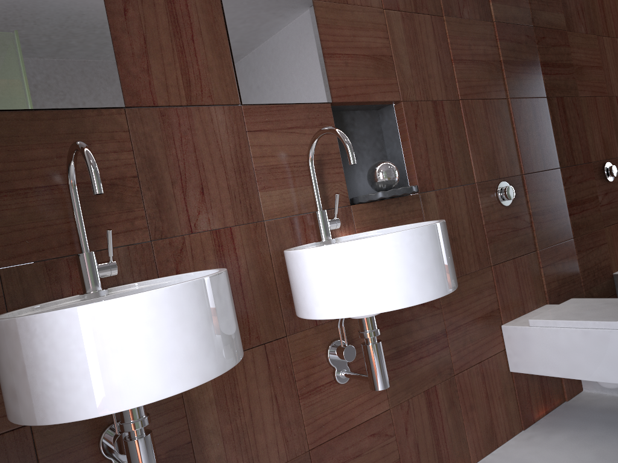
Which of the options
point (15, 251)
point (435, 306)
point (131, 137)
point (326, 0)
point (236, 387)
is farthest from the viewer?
point (435, 306)

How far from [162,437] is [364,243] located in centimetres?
64

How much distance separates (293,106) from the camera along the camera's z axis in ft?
5.06

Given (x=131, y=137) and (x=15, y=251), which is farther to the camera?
(x=131, y=137)

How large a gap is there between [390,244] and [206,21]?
768 mm

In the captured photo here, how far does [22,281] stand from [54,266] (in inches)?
2.6

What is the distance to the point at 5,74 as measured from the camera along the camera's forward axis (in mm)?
1105

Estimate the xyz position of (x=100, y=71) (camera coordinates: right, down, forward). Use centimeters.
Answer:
(-48, -37, 122)

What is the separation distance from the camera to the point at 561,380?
7.23 ft

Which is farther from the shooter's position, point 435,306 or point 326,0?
point 435,306

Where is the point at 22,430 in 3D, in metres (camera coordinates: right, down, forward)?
(-0.57, 0.39, 1.06)

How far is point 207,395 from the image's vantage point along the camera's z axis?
1.30 m

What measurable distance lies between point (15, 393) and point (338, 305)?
0.64m

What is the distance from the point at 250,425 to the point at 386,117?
112 cm

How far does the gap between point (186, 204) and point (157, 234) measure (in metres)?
0.10

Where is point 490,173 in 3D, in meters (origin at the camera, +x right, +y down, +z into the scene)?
(0.70, -0.22, 2.07)

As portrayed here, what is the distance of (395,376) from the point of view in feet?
5.46

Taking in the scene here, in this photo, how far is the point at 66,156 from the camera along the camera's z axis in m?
1.16

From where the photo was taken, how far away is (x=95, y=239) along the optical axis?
3.87 feet

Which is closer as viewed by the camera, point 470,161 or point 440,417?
point 440,417

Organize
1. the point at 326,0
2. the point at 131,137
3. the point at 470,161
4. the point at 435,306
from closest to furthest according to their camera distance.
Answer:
1. the point at 131,137
2. the point at 326,0
3. the point at 435,306
4. the point at 470,161

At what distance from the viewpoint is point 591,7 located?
2.16 meters

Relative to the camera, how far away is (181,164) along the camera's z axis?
51.9 inches
